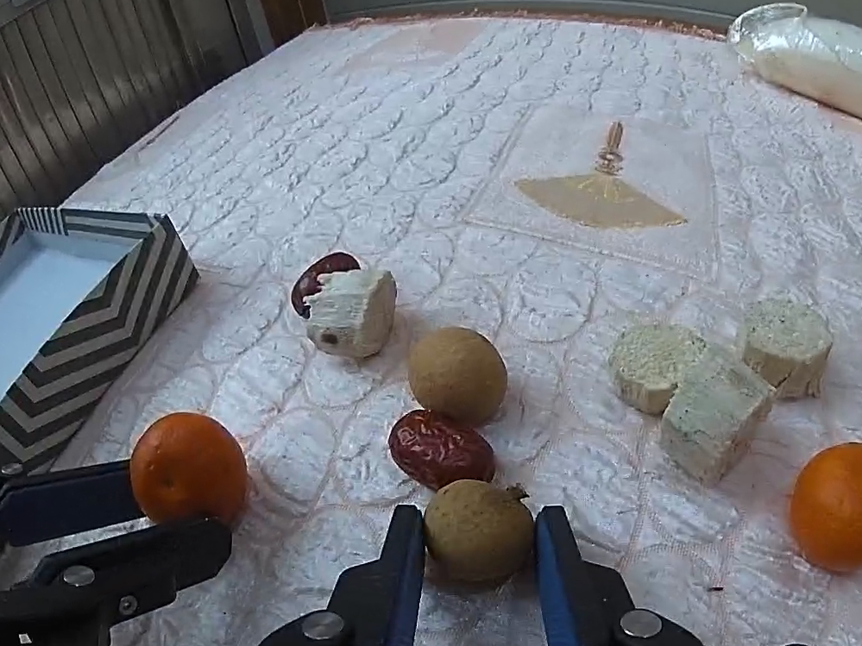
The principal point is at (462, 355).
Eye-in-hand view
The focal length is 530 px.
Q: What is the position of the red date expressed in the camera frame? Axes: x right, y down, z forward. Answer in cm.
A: (-0.6, 1.5, 13.0)
